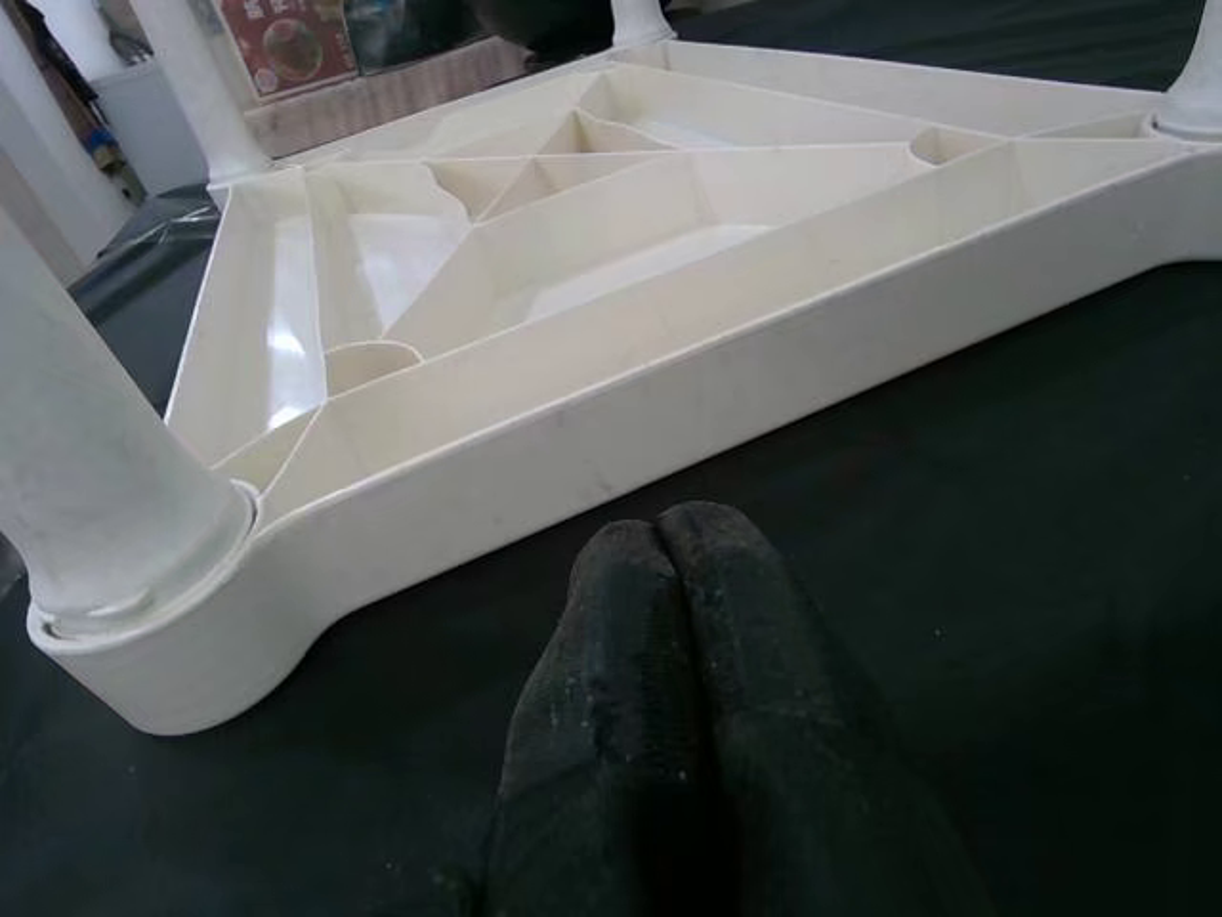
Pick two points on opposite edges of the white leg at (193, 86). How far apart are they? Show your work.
True size ≈ 3.4 cm
Edge pixels: (175, 95), (220, 75)
Size in pixels = √((220 − 175)² + (95 − 75)²) = 49 px
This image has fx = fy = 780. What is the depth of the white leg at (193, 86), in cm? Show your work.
Distance from the camera = focal length × true size / size in pixels = 780 × 3.4 / 49 = 54.1 cm
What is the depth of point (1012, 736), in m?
0.136
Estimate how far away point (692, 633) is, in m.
0.072
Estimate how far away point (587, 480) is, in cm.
19.3
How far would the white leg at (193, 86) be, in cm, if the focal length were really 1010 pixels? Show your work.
Distance from the camera = focal length × true size / size in pixels = 1010 × 3.4 / 49 = 70.1 cm
